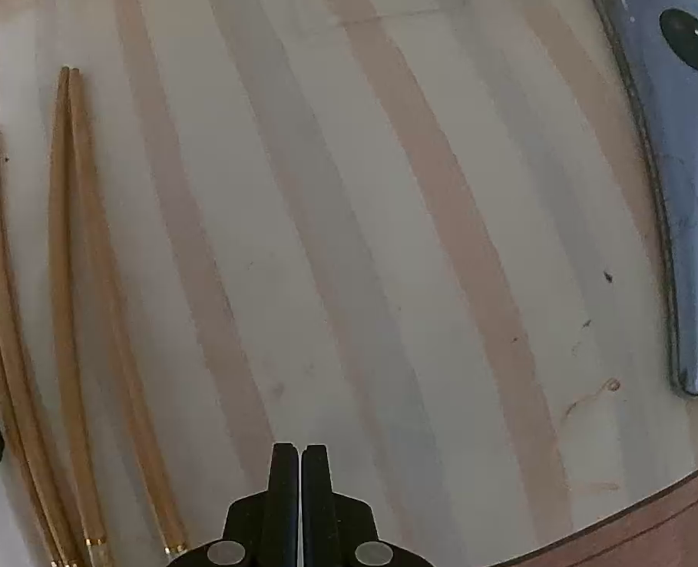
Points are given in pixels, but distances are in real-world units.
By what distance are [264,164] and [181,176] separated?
0.026 meters

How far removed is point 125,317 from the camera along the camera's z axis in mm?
134

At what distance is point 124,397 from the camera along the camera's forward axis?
132 millimetres

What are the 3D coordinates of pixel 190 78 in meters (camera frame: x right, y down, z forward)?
(-0.050, -0.069, 0.141)

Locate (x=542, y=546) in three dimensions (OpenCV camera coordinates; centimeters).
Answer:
(6.0, 7.6, 11.7)

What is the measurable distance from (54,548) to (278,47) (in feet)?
0.633

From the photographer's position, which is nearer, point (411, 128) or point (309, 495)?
point (309, 495)

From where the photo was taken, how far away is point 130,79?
143 mm

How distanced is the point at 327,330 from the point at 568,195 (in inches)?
3.18

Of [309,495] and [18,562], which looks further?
[18,562]

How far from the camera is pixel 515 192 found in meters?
0.129

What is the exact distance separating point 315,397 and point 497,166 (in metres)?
0.084

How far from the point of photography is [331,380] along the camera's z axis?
12.7 cm

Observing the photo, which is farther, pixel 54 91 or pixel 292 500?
pixel 54 91

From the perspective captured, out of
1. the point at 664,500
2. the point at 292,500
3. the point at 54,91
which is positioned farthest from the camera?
the point at 54,91

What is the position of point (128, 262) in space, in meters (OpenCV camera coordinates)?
(-0.067, -0.008, 0.135)

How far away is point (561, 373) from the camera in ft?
0.405

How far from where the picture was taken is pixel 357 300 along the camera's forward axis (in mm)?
129

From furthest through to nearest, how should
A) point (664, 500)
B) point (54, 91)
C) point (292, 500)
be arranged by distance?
point (54, 91) → point (664, 500) → point (292, 500)

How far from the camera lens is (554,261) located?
126mm

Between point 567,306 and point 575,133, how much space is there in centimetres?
5.3

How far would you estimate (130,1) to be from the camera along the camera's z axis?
0.149m

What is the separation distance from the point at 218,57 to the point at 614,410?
0.165m
